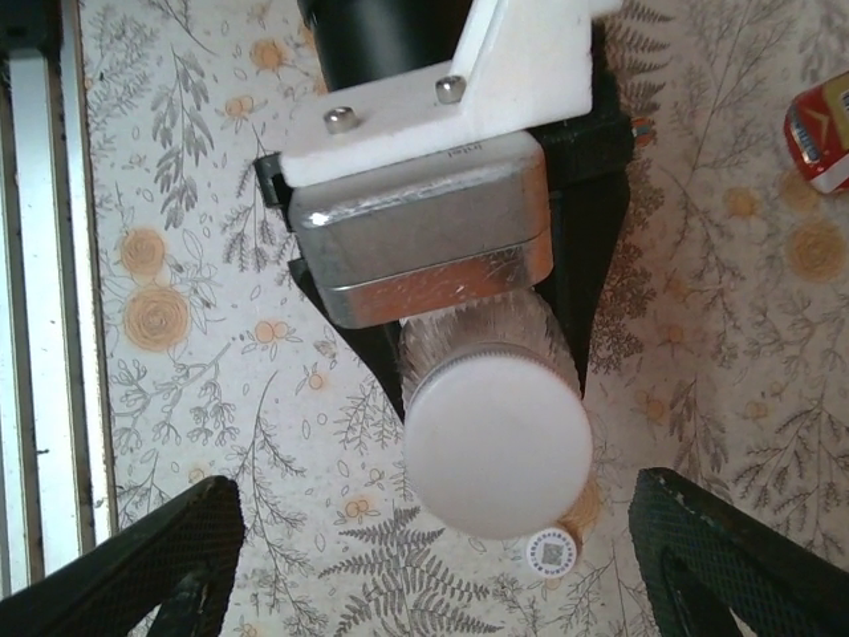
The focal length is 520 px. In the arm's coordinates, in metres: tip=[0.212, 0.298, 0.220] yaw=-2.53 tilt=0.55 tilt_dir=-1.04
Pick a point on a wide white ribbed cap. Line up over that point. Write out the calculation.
Wide white ribbed cap: pixel (498, 446)
Going straight down, the gripper lands at: (435, 487)
Error right in the picture: about 0.012 m
Error up in the picture: about 0.009 m
Picture right, in the arm's axes = (cos(yaw), sin(yaw)) = (cos(-2.53), sin(-2.53)) = (-0.819, -0.574)
Picture up, in the arm's axes = (-sin(yaw), cos(yaw)) = (0.574, -0.819)
Move = error right * picture right + error up * picture up = 0.012 * (-0.819, -0.574) + 0.009 * (0.574, -0.819) = (-0.005, -0.014) m
New position = tip + move = (0.212, 0.298) + (-0.005, -0.014) = (0.207, 0.284) m
Distance to move = sqrt((-0.005)^2 + (-0.014)^2) = 0.015 m
Already lined up (within 0.02 m)? 0.015 < 0.02, so yes
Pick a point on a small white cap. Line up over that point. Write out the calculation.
Small white cap: pixel (549, 550)
Going straight down, the gripper lands at: (435, 487)
Error right in the picture: about 0.075 m
Error up in the picture: about -0.081 m
Picture right, in the arm's axes = (cos(yaw), sin(yaw)) = (cos(-2.53), sin(-2.53)) = (-0.819, -0.574)
Picture up, in the arm's axes = (-sin(yaw), cos(yaw)) = (0.574, -0.819)
Move = error right * picture right + error up * picture up = 0.075 * (-0.819, -0.574) + (-0.081) * (0.574, -0.819) = (-0.108, 0.023) m
New position = tip + move = (0.212, 0.298) + (-0.108, 0.023) = (0.104, 0.321) m
Distance to move = sqrt((-0.108)^2 + 0.023^2) = 0.110 m
Already lined up (within 0.02 m)? 0.110 >= 0.02, so no
